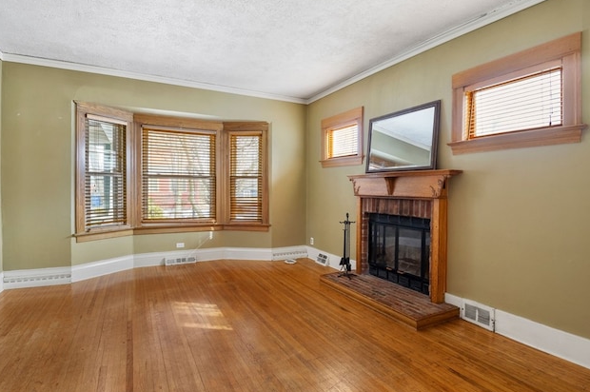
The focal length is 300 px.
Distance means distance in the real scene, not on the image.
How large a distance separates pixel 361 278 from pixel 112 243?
3.73 m

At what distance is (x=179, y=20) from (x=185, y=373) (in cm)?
315

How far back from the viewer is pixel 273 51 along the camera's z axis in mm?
3715

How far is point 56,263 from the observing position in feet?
13.3

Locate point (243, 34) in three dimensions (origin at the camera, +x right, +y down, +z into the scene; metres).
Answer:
(-0.56, -1.74, 3.28)

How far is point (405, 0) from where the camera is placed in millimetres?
2688

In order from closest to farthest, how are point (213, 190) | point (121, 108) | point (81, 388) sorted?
point (81, 388), point (121, 108), point (213, 190)

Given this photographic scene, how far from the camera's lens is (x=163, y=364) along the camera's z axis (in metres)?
2.26

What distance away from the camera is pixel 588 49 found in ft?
7.46

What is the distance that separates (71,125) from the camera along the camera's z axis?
4.12 meters

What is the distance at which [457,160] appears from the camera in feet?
10.4

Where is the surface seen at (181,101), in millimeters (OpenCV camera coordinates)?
(-1819, -1513, 4847)

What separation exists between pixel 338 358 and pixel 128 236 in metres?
3.94

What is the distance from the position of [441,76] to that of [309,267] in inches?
130

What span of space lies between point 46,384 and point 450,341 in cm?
307

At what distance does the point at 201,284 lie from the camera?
4117 millimetres

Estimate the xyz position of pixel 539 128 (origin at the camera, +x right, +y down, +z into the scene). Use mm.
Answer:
(2015, -554, 2525)

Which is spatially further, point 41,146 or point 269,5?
point 41,146

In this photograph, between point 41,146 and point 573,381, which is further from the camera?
point 41,146

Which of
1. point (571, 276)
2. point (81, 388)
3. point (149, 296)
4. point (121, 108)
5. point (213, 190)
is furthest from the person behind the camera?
point (213, 190)

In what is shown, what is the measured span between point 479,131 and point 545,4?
3.59 ft

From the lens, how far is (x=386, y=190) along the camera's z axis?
376 centimetres

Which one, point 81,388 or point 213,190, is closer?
point 81,388
